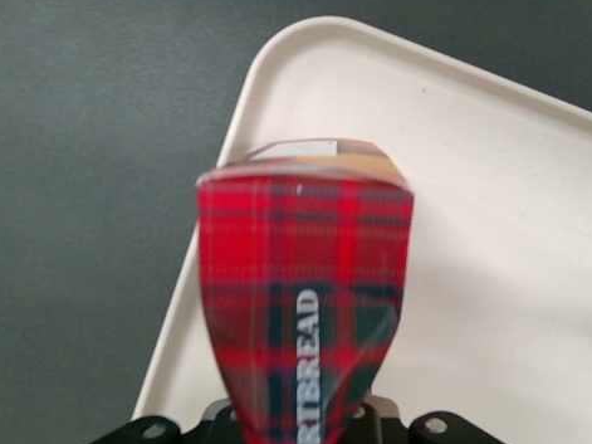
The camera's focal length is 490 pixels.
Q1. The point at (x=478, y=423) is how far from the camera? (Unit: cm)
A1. 20.8 cm

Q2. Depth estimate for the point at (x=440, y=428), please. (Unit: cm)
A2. 10.4 cm

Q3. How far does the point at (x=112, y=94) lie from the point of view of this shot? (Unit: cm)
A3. 20.2 cm

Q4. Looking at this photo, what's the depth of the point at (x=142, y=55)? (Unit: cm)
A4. 20.0 cm

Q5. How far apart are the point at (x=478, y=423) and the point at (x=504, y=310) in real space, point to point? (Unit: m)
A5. 0.051 m

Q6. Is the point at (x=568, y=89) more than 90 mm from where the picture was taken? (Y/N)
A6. Y

